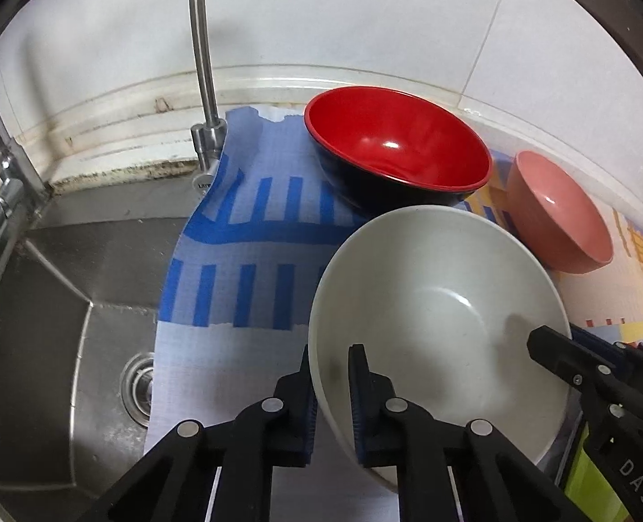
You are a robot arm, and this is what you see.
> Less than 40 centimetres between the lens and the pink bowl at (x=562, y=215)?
yes
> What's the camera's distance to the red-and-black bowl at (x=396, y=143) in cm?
19.4 centimetres
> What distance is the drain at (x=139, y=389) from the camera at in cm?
11.9 centimetres
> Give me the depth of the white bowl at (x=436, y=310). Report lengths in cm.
13.8 centimetres
